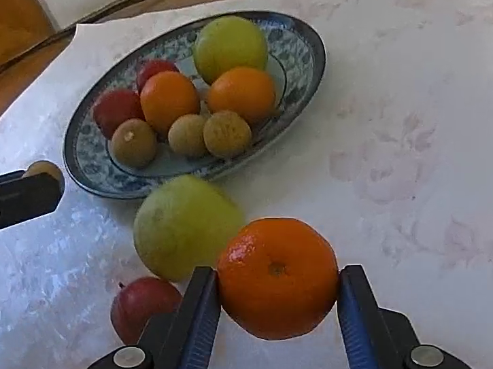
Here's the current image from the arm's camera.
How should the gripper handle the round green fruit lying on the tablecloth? Grip it gently to avoid bruising
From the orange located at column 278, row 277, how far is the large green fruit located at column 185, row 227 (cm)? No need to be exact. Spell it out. Six centimetres.
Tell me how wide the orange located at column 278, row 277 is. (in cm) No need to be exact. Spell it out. Three centimetres.
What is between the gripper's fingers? An orange citrus fruit
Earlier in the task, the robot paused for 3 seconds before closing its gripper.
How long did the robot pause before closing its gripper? 3 seconds
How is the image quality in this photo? The image is a little soft and grainy, but the main objects are still easy to make out.
